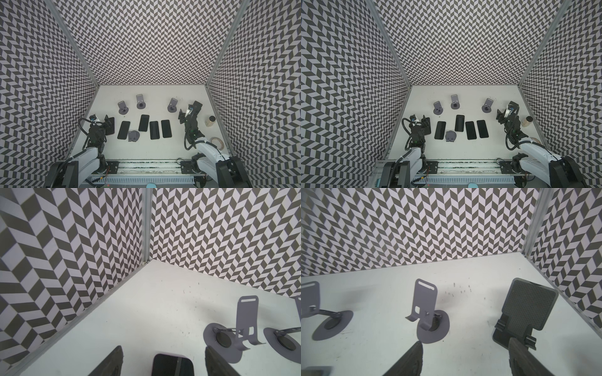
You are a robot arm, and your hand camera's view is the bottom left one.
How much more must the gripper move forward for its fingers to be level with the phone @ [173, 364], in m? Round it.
0.05
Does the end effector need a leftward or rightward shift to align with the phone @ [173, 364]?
right
